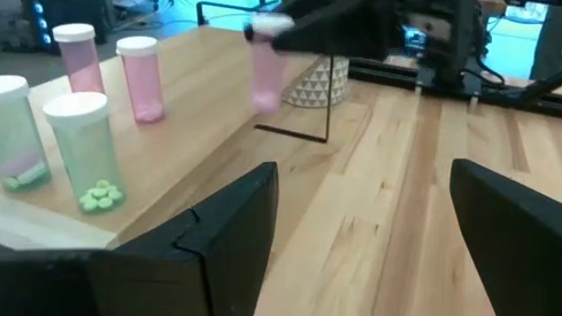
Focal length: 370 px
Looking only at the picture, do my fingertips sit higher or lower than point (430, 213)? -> Higher
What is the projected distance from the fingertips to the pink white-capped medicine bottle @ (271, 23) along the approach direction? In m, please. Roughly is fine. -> 0.15 m
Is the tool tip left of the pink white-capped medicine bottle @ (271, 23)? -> No
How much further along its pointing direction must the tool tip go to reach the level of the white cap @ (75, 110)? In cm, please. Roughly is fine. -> 7 cm
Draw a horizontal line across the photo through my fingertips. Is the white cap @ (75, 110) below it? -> No
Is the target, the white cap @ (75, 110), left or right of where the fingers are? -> Left
